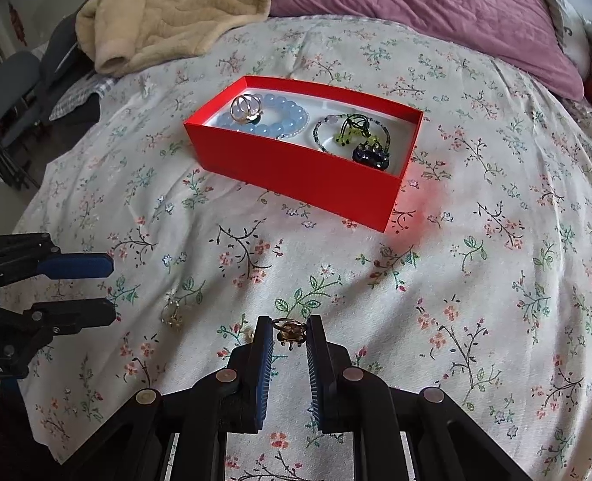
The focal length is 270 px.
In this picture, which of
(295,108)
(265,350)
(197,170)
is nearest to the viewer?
(265,350)

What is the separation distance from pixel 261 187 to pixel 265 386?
17.6 cm

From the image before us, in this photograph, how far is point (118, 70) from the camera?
1.641ft

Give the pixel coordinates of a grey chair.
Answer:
[6, 91]

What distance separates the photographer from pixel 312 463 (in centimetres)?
11.0

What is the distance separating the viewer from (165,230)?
206mm

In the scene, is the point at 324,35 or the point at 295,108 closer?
the point at 295,108

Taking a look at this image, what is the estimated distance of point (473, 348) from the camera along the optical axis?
0.132 meters

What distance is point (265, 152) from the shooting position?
183 mm

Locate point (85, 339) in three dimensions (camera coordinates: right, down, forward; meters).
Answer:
(-0.171, 0.078, 0.153)

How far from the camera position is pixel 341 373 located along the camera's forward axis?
0.077 m

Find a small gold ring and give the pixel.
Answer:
(289, 330)

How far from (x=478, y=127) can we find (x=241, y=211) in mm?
283

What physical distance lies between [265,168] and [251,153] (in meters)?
0.016

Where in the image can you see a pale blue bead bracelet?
(273, 116)

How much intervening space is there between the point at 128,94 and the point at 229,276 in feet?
1.876

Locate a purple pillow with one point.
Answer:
(428,13)

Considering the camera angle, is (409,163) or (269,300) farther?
(409,163)

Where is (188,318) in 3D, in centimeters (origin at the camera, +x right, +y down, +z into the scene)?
(-7.4, 5.3, 16.7)

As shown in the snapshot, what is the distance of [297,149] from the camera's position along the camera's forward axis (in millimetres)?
167

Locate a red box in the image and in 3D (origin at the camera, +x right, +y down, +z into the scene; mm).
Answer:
(299, 172), at (2, -48, 186)

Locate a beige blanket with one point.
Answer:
[161, 13]

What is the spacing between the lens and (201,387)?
2.67 inches
